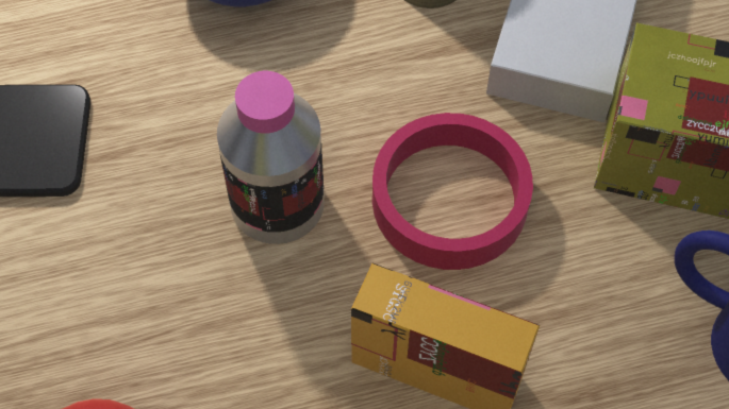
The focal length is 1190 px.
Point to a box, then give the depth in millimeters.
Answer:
(440, 341), 584 millimeters

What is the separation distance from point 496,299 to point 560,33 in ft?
0.561

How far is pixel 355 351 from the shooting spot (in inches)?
25.15

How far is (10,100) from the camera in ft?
2.396

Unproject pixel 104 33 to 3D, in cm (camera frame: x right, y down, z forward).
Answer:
(-16.7, -11.0, 76.5)

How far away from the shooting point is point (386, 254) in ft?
2.262

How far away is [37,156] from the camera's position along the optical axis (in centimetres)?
71.1

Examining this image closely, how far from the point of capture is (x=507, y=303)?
675mm

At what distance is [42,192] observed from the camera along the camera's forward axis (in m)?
0.701

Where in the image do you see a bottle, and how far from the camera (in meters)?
(271, 159), 0.619 meters

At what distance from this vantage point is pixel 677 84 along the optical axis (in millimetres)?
658

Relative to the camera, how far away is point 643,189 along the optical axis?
2.289 ft

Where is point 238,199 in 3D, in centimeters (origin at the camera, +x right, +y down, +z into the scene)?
(-6.9, -0.3, 65.9)
